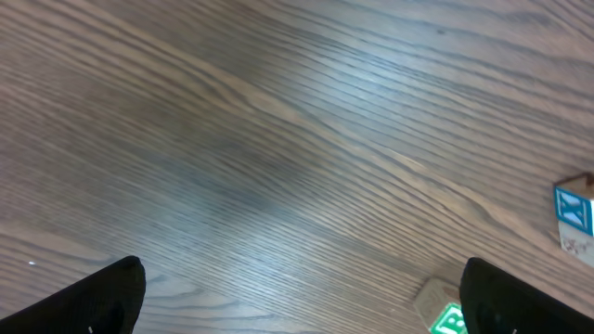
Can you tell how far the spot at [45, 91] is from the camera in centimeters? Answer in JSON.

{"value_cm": 18.9}

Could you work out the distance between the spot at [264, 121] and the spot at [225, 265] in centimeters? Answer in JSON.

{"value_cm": 11.7}

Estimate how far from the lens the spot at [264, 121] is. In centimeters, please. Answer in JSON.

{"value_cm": 20.2}

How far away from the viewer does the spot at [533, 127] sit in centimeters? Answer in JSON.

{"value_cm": 21.1}

